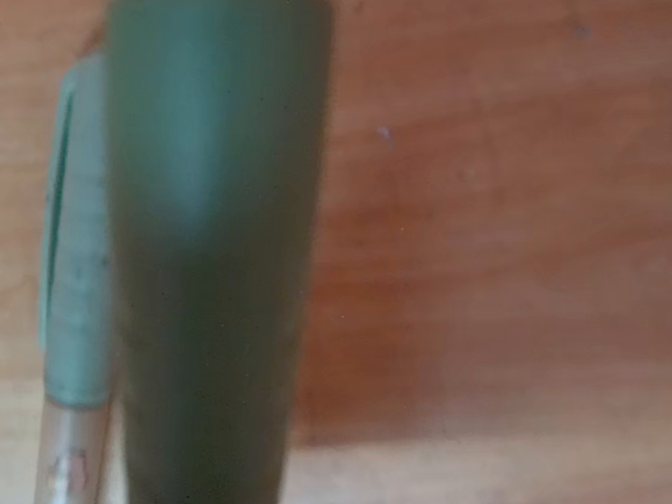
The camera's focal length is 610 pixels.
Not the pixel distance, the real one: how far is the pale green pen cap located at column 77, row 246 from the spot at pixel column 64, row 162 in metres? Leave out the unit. 0.014
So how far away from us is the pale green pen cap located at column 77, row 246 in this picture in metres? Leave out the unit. 0.099
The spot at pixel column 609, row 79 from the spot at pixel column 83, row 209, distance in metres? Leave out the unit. 0.086
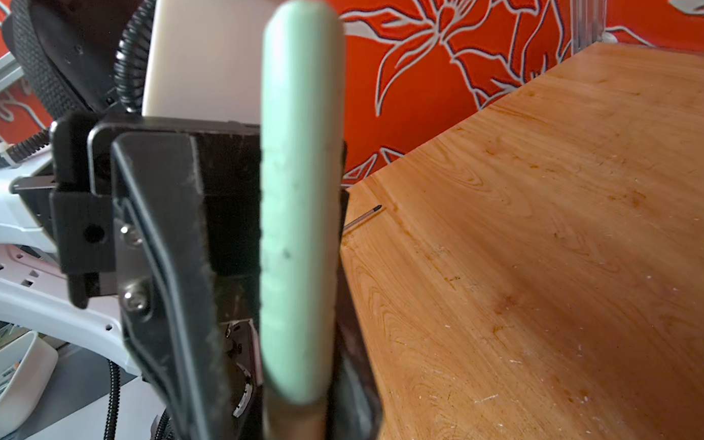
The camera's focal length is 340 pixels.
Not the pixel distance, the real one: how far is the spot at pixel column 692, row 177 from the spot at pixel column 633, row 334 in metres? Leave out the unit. 0.199
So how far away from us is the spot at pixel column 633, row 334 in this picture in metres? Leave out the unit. 0.342
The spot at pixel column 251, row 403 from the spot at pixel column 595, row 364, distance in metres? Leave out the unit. 0.347
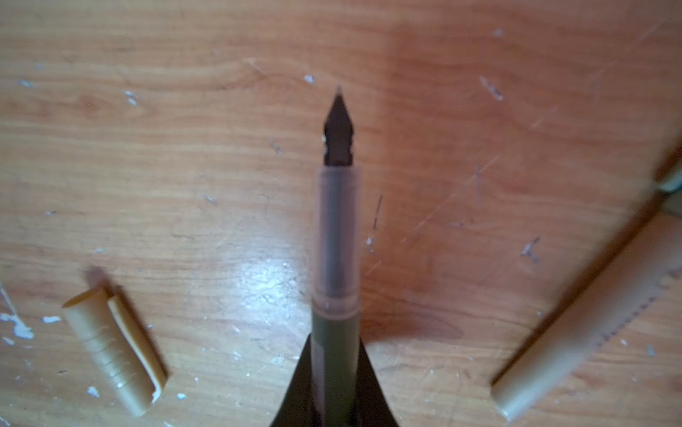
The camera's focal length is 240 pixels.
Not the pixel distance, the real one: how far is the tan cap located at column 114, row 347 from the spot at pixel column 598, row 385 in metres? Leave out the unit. 0.193
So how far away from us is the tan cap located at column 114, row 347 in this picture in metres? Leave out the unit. 0.102
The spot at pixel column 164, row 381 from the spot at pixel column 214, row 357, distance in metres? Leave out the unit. 0.031
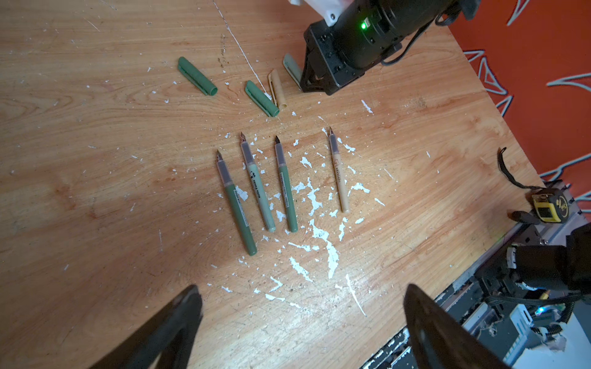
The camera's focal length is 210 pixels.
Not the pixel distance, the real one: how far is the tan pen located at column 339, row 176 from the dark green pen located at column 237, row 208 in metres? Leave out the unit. 0.144
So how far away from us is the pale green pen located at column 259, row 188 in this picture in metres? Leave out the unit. 0.254
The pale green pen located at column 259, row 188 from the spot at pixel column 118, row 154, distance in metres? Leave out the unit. 0.155
